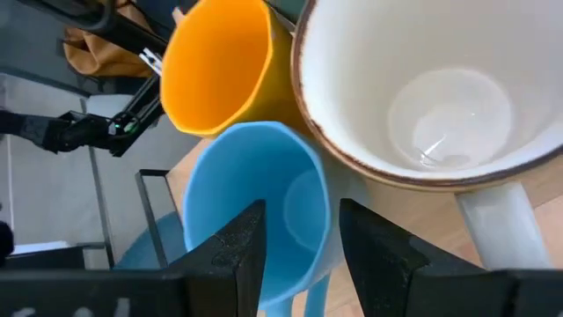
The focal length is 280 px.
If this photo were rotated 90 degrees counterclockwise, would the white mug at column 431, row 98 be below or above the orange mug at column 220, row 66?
above
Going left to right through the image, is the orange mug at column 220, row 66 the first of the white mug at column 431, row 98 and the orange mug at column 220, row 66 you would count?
yes
